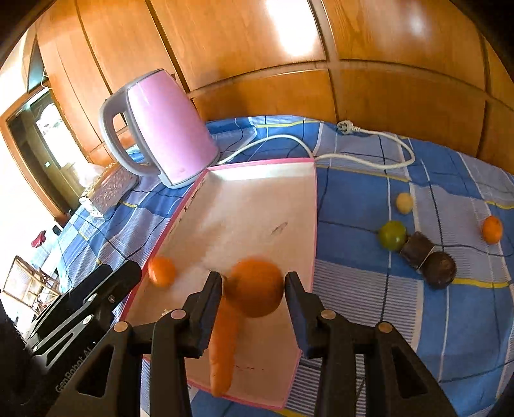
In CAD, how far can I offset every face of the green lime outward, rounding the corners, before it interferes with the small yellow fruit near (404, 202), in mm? 41 mm
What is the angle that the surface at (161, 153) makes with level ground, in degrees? 86 deg
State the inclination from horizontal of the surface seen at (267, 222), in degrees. 2 deg
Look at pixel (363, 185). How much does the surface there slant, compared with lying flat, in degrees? 0 deg
